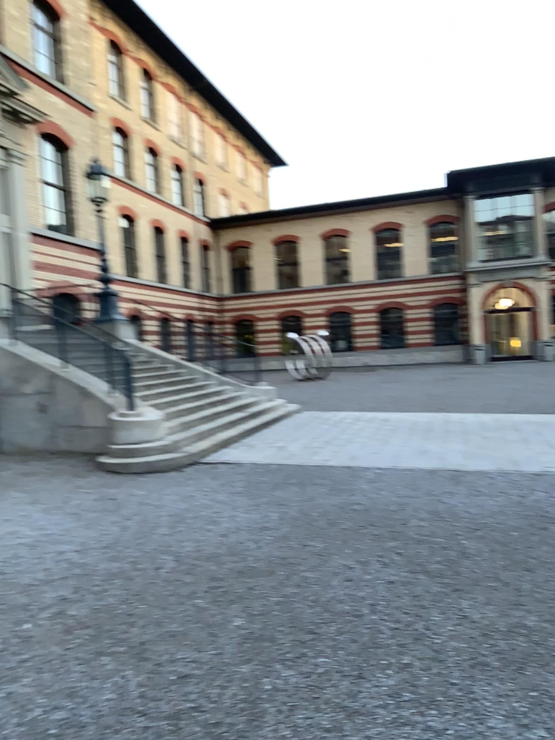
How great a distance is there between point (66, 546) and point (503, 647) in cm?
335

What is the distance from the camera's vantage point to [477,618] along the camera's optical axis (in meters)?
3.48

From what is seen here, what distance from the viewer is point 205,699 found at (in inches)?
110

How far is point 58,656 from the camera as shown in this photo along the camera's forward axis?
3182 millimetres

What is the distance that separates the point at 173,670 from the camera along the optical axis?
303cm

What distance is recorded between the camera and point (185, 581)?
416cm

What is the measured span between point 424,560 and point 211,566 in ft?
5.02

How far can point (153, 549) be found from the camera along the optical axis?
190 inches

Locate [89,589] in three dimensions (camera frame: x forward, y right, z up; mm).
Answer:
(4066, -1230, -1501)

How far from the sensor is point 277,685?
2.88 meters

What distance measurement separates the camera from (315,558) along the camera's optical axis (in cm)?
455

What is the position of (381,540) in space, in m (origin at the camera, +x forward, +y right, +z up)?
(4.88, 0.83, -1.41)

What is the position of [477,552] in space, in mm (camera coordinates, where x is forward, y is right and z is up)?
(4543, 1477, -1400)

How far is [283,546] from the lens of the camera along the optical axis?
4816 mm
